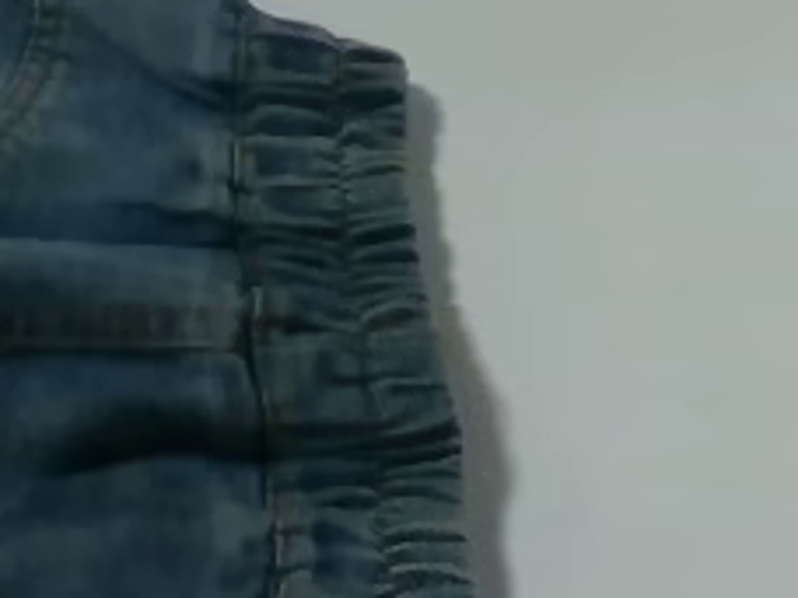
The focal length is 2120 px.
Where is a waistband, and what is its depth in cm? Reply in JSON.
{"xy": [358, 529], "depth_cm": 42.8}
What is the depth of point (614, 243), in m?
0.505
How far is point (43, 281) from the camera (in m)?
0.441
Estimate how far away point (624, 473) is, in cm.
46.0
